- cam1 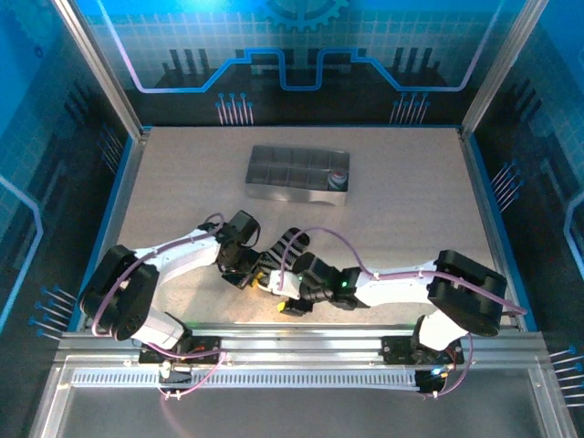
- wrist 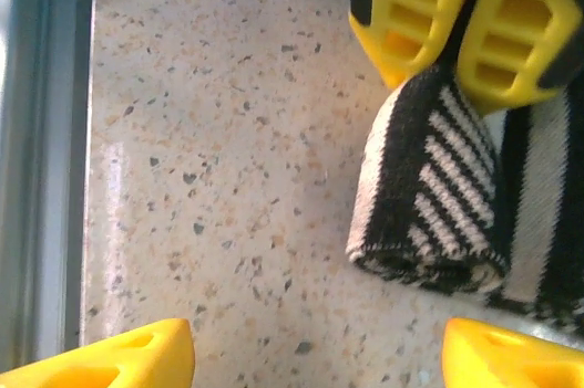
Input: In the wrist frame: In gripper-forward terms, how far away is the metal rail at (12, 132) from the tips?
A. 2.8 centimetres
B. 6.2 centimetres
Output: B
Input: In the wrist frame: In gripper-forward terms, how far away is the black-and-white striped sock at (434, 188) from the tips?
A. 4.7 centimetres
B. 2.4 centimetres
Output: B
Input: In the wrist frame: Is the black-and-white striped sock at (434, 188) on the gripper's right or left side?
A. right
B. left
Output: A
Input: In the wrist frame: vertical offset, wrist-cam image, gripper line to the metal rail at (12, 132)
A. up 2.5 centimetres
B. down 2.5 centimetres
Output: A
